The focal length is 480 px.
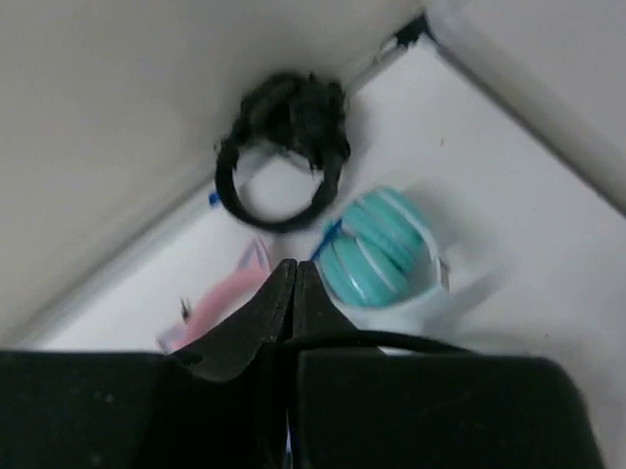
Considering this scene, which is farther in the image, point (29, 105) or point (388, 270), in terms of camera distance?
point (29, 105)

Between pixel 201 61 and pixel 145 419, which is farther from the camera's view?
pixel 201 61

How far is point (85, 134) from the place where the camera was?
487mm

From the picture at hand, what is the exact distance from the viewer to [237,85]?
532 mm

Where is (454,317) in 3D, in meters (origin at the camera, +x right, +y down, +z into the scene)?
(0.129, 0.076, 0.440)

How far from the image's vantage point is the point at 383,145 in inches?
20.89

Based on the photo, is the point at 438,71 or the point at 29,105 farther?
the point at 438,71

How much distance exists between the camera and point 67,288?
25.90 inches

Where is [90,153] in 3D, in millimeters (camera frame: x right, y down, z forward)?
(-240, -87, 509)

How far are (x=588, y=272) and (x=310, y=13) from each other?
37.3 cm

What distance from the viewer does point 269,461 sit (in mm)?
67

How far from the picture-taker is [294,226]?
52.0 cm

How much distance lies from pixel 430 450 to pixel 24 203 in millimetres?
586

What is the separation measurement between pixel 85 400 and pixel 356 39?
586 mm

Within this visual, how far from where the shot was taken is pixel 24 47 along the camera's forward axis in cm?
39.5

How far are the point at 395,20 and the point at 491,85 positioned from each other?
14.5cm

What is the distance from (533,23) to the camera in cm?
36.3

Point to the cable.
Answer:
(402, 342)
